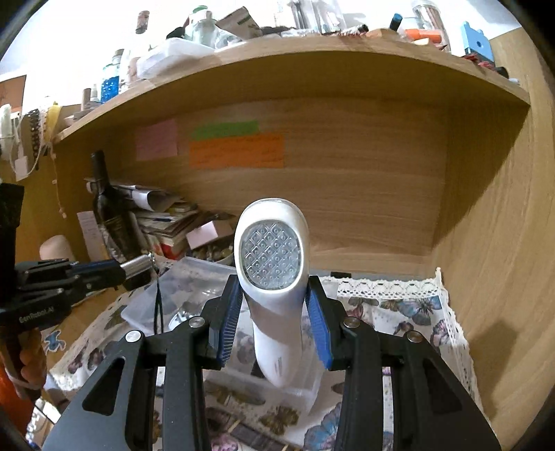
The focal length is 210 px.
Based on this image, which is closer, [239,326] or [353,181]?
[239,326]

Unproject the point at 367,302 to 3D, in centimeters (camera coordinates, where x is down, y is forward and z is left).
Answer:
(12.2, 32.4, -16.4)

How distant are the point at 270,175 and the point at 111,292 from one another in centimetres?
43.6

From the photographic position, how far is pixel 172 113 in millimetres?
350

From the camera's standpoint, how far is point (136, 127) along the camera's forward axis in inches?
16.52

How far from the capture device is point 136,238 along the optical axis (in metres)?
0.378

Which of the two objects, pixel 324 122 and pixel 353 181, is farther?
pixel 353 181

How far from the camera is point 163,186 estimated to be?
47.6 centimetres

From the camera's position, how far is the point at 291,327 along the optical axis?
0.116 meters

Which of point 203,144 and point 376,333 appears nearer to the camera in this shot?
point 376,333

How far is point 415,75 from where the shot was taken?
0.431ft

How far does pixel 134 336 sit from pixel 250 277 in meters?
0.061

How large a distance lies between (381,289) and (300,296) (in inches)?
11.67

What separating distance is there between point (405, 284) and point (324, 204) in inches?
8.45

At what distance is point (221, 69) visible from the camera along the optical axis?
14.9 cm

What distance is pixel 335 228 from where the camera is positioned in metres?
0.405

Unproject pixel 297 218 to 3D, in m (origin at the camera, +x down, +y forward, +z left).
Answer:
(-0.006, 0.100, -0.012)
